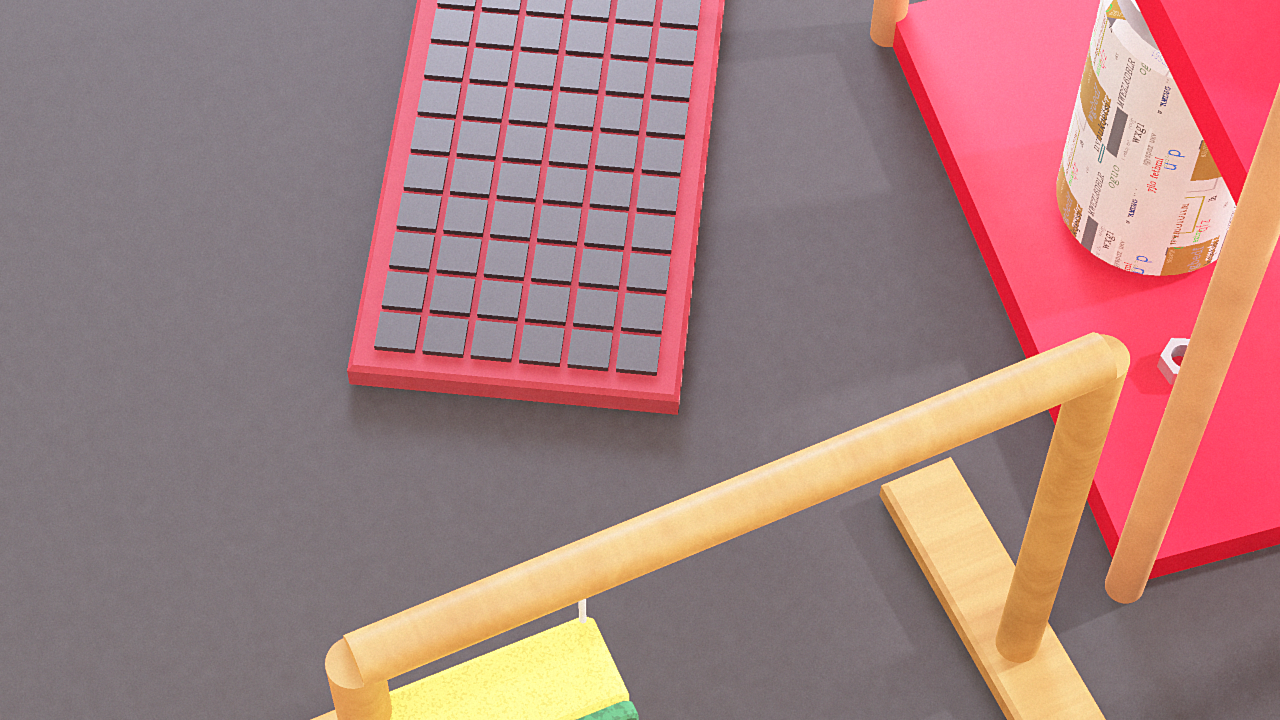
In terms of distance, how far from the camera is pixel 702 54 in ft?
3.631

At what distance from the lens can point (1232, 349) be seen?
2.744 ft

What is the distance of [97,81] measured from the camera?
3.661ft

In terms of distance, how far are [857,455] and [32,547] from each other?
14.88 inches

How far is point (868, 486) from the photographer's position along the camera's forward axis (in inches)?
40.05

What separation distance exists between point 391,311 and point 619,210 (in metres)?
0.102

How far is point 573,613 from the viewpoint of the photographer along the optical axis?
98.9 cm

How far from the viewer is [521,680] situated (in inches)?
30.59

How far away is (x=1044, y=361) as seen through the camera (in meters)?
0.786

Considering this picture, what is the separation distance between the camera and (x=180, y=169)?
109.3 centimetres

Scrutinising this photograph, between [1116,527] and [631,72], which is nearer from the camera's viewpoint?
[1116,527]

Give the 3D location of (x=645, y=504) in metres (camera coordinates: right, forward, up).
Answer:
(0.002, 1.013, -0.056)

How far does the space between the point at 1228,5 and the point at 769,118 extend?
0.318m

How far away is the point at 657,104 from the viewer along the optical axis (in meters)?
1.090

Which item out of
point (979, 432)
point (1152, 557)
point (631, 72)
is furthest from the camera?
point (631, 72)

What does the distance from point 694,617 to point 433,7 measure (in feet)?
0.981

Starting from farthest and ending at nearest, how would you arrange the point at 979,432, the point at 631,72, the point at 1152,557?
1. the point at 631,72
2. the point at 1152,557
3. the point at 979,432

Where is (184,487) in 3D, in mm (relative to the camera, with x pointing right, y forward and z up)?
(-176, 1016, -49)

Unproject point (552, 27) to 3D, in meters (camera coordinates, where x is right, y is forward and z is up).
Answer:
(-0.037, 1.110, 0.140)

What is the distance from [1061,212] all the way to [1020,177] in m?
0.027

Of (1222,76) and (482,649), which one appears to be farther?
(482,649)

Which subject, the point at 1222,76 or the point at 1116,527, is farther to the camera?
the point at 1116,527

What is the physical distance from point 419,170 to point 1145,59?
0.991ft
